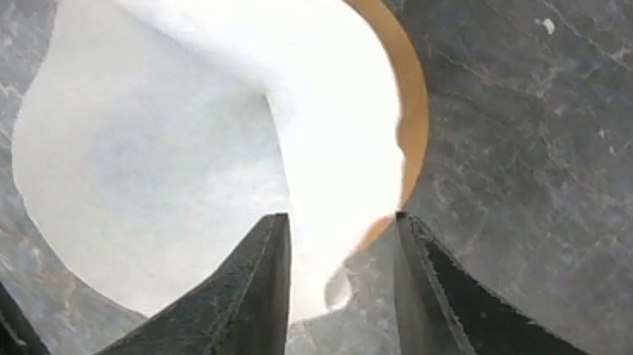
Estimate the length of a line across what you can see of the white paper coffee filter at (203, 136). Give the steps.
Actual size ≈ 10.4 cm
Opposite edges: (14, 130), (397, 143)
Size in pixels = √((397 - 14)² + (143 - 130)²) = 383 px
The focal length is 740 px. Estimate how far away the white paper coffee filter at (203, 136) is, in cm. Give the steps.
Distance from the camera = focal length × actual size / size in pixels = 740 × 10.4 / 383 = 20.1 cm
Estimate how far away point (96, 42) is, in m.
0.196
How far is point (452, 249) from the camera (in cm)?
41.5
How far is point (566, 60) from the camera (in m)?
0.396
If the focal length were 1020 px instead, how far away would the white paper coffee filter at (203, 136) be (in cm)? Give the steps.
Distance from the camera = focal length × actual size / size in pixels = 1020 × 10.4 / 383 = 27.7 cm
